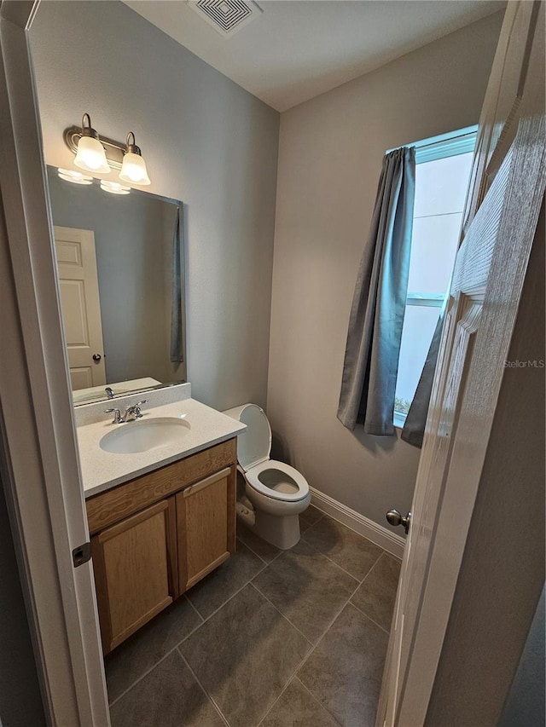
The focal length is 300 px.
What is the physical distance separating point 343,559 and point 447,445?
1.74 m

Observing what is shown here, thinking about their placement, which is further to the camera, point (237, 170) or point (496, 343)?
point (237, 170)

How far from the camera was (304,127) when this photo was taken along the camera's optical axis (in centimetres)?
183

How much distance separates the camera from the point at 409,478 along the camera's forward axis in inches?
66.8

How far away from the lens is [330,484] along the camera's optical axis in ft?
6.82

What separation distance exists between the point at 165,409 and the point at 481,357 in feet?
5.23

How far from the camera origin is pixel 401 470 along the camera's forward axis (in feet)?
5.64

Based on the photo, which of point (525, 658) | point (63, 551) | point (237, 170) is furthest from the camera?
point (237, 170)

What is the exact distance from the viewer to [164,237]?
5.16 feet

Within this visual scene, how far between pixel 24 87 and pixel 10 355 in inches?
16.0

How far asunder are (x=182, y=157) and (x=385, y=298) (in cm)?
129

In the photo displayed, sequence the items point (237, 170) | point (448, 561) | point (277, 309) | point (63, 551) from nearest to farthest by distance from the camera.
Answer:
point (448, 561) → point (63, 551) → point (237, 170) → point (277, 309)

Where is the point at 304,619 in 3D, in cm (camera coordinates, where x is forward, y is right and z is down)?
(143, 15, 123)

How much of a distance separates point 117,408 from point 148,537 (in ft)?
2.08

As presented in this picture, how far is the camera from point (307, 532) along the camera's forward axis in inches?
77.6

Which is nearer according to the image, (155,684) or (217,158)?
(155,684)

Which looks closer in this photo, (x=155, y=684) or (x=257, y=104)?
(x=155, y=684)

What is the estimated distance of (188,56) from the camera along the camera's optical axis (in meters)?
1.46

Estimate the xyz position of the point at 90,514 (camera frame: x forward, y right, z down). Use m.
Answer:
(1.01, -0.62, 0.51)

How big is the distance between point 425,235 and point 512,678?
1.76 meters

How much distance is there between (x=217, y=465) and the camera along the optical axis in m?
1.41

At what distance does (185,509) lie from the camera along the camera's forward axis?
132cm

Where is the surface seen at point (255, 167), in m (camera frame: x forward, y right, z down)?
(1.88, -0.11, -1.24)
